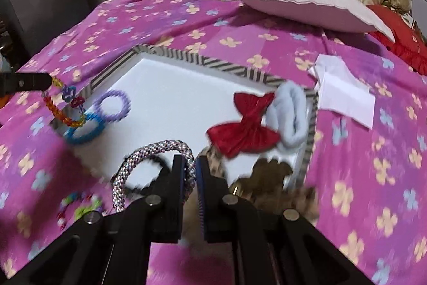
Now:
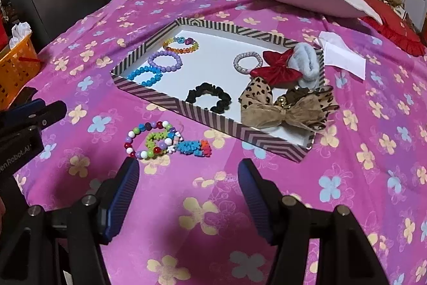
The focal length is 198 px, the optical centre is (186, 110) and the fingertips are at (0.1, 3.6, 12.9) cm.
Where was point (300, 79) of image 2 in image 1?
[278, 143]
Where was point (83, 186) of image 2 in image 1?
[27, 246]
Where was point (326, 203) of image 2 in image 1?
out of view
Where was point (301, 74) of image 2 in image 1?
[279, 138]
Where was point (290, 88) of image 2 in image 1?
[261, 158]
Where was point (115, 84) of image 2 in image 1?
[60, 133]
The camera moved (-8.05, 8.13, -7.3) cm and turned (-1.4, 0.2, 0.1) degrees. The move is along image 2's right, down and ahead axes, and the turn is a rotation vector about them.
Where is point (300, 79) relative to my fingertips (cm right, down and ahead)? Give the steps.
Match in image 1: (278, 143)
Lens distortion: too large to triangulate
Estimated depth ≈ 27.9 cm
Right of the camera ≈ 18.4 cm
Down from the camera ≈ -4.9 cm
From the fingertips = (right, down, depth) − fingertips = (18.4, -4.9, 27.9) − (0.1, 3.6, 12.9) = (18.3, -8.5, 15.0) cm
Between the fingers? no
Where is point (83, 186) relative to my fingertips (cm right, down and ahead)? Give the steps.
Match in image 1: (27, 246)
Lens distortion: too large to triangulate
Estimated depth ≈ 23.3 cm
Right of the camera ≈ -14.3 cm
Down from the camera ≈ 10.6 cm
From the fingertips = (right, down, depth) − fingertips = (-14.3, 10.6, 23.3) − (0.1, 3.6, 12.9) = (-14.4, 7.0, 10.4) cm
Between the fingers? no
